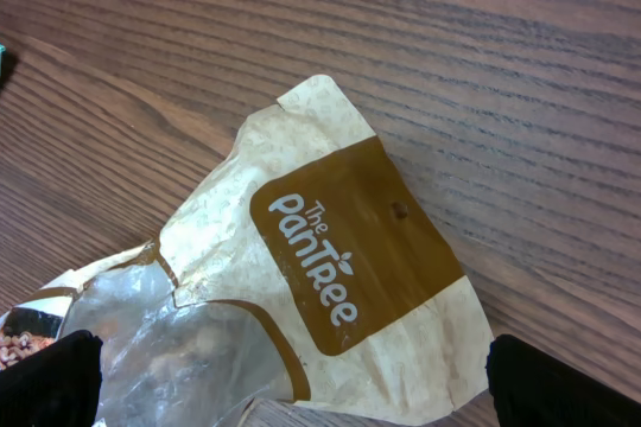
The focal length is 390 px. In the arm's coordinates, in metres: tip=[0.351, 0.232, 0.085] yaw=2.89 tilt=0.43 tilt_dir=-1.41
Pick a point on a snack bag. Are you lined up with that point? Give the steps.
Snack bag: at (292, 298)
Where the gripper would land: (324, 307)
Gap right in the picture ≈ -0.012 m
Gap up in the picture ≈ 0.002 m
Picture right, in the arm's axes = (cos(yaw), sin(yaw)) = (cos(2.89), sin(2.89)) = (-0.969, 0.249)
Picture up, in the arm's axes = (-sin(yaw), cos(yaw)) = (-0.249, -0.969)
Move = gap right * picture right + gap up * picture up = -0.012 * (-0.969, 0.249) + 0.002 * (-0.249, -0.969) = (0.011, -0.005) m
New position = tip + move = (0.351, 0.232) + (0.011, -0.005) = (0.362, 0.227) m
Distance to move = sqrt(0.011^2 + (-0.005)^2) = 0.012 m
Lined up (within 0.02 m)? 0.012 < 0.02, so yes
